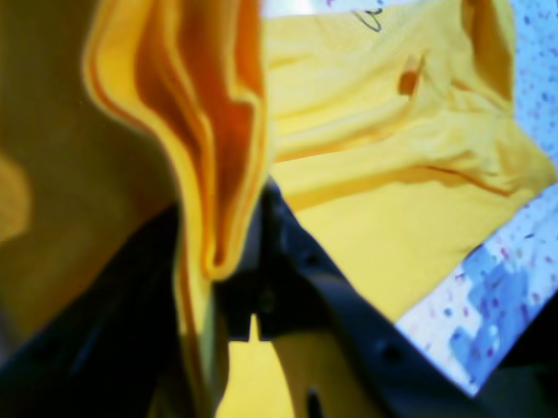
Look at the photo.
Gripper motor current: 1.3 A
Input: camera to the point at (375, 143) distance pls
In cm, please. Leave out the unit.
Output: 31.5
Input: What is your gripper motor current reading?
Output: My gripper motor current reads 1.3 A.
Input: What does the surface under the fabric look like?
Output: White with blue patches
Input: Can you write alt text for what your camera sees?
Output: Yellow fabric is seen close up, with a blurry fold in front and more of it spread out behind.
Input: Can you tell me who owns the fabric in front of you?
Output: No, I can't tell who owns it from a photo.
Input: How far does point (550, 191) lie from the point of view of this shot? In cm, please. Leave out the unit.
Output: 47.7
